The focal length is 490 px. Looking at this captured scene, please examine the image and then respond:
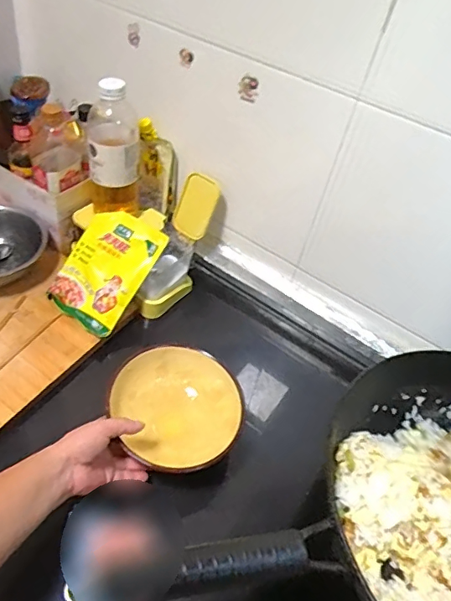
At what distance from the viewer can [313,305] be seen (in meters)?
0.820

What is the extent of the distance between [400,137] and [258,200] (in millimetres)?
412

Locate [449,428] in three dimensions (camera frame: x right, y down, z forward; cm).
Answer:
(24.9, 14.0, 58.8)

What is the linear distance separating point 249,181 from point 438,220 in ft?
1.309

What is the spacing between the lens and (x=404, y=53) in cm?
56.2

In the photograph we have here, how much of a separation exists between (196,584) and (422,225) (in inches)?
21.76

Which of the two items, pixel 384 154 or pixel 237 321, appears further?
pixel 237 321

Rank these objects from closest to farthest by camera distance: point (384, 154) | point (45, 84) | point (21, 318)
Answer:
point (384, 154), point (21, 318), point (45, 84)

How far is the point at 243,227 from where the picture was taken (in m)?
1.061

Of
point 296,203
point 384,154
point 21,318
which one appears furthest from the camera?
point 296,203

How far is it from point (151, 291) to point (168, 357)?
0.430 feet

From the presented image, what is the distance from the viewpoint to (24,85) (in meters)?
0.806

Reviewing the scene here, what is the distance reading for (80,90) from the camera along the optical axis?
112.6 centimetres

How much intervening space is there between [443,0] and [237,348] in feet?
1.891

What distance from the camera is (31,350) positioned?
0.713m

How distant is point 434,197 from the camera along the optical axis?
2.266 feet

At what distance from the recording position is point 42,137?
76.7cm

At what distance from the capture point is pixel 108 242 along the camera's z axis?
0.767 metres

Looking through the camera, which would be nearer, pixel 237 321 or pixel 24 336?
pixel 24 336

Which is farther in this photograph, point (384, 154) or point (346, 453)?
point (384, 154)

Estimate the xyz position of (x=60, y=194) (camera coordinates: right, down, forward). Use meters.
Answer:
(-0.277, -0.178, 0.788)

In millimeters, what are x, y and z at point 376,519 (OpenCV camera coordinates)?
(139, 201, 494)

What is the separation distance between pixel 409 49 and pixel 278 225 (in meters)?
0.535
